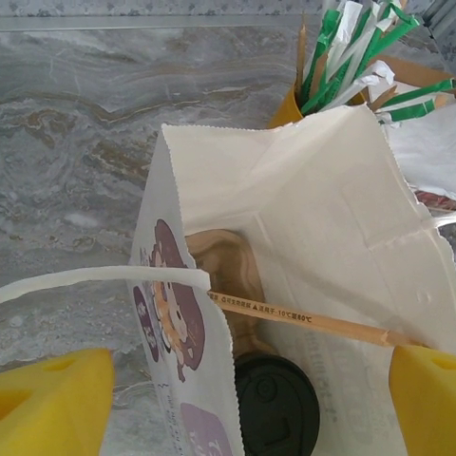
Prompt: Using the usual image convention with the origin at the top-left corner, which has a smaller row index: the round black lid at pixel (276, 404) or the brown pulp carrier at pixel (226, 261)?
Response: The brown pulp carrier

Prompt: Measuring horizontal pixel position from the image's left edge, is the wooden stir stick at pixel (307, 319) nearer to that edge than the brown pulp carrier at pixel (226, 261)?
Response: No

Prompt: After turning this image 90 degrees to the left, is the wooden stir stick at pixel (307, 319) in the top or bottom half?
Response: Top

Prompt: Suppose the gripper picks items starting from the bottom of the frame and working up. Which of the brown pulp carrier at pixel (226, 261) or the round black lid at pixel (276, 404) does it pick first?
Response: The round black lid

